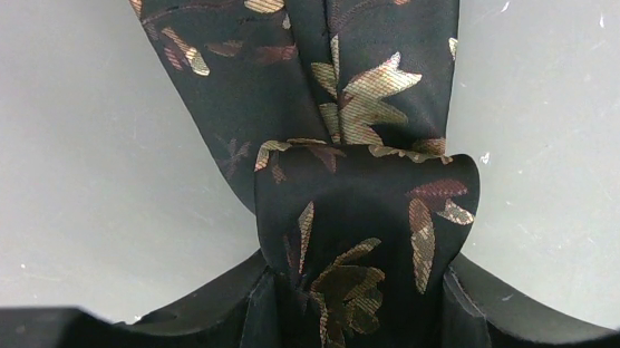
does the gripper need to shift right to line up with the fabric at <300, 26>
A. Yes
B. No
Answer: B. No
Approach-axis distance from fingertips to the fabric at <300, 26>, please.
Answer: 15 millimetres
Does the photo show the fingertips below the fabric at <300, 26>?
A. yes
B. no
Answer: A. yes
